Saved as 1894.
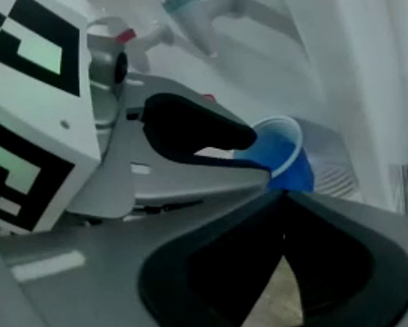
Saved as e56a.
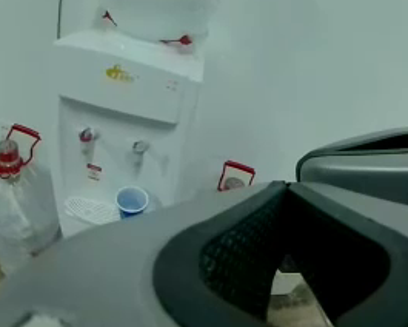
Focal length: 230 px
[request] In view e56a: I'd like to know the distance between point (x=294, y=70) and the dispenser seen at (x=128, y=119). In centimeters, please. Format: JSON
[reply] {"result_cm": 52.1}
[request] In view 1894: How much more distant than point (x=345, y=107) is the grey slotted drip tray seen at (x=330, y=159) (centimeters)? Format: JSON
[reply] {"result_cm": 9.5}
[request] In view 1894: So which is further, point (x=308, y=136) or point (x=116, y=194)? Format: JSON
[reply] {"result": "point (x=308, y=136)"}
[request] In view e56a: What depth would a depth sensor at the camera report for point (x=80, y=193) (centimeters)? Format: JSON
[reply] {"result_cm": 62.6}
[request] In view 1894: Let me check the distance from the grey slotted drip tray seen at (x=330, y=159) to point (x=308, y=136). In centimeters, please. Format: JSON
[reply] {"result_cm": 3.9}
